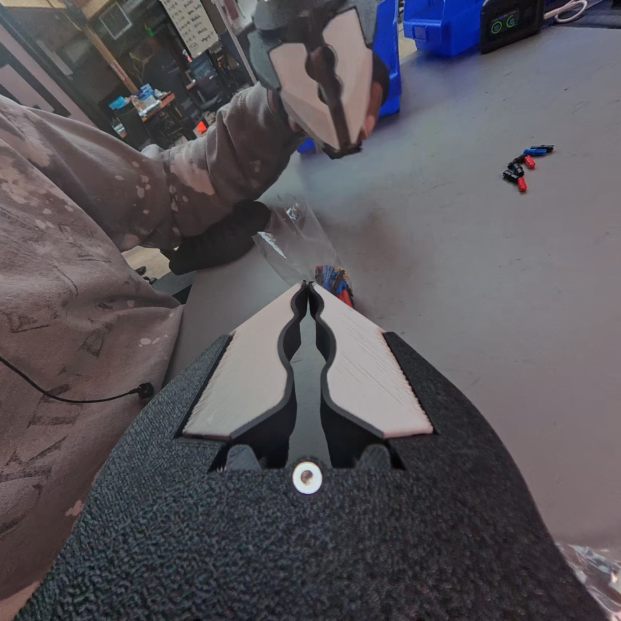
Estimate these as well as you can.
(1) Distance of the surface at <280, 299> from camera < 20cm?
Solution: Yes
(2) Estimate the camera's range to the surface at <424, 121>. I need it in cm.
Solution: 36.4cm
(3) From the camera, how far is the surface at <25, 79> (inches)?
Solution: 19.4in
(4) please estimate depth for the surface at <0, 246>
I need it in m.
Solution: 0.198m
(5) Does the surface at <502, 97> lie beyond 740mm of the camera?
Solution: No
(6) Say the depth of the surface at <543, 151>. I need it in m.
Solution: 0.227m
